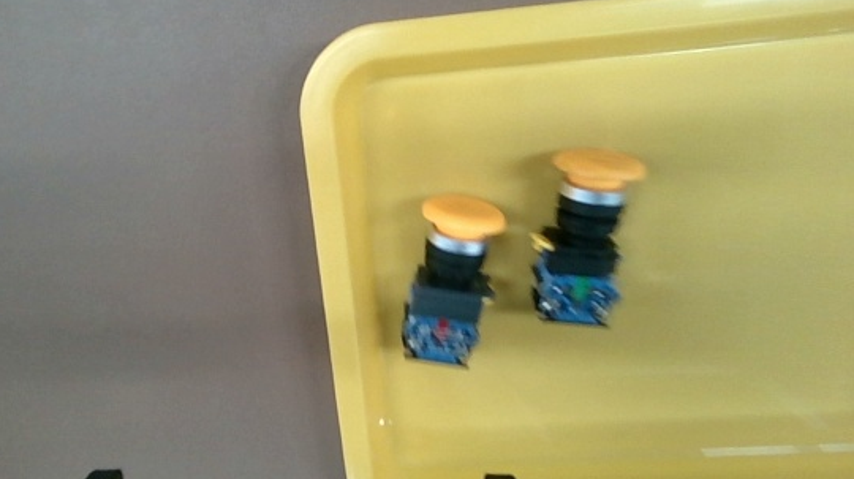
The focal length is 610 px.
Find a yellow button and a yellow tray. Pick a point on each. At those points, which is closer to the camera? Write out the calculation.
Yellow button: at (465, 217), depth ≈ 27.5 cm
Yellow tray: at (704, 410), depth ≈ 33.3 cm
Compare the depths: 27.5 < 33.3
Closer to the camera: yellow button
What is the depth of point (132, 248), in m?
0.329
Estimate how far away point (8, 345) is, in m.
0.355
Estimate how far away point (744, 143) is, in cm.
28.6
